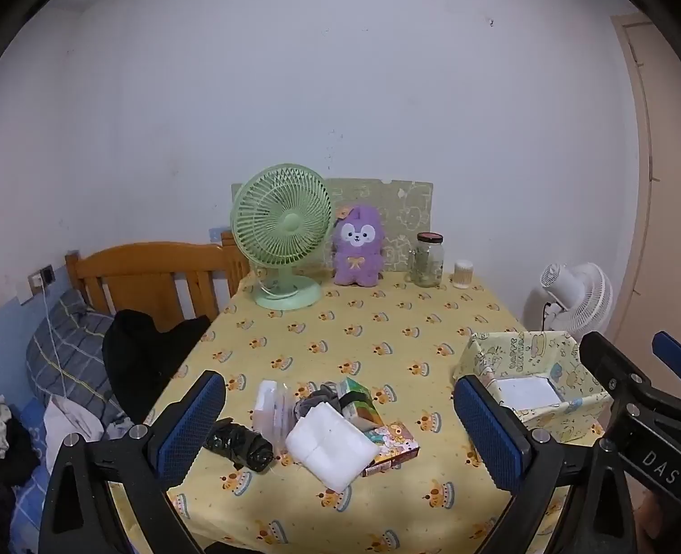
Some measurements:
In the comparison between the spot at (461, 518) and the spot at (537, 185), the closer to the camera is the spot at (461, 518).
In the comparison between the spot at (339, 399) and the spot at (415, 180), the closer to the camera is the spot at (339, 399).
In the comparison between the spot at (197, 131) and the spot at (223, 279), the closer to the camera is the spot at (197, 131).
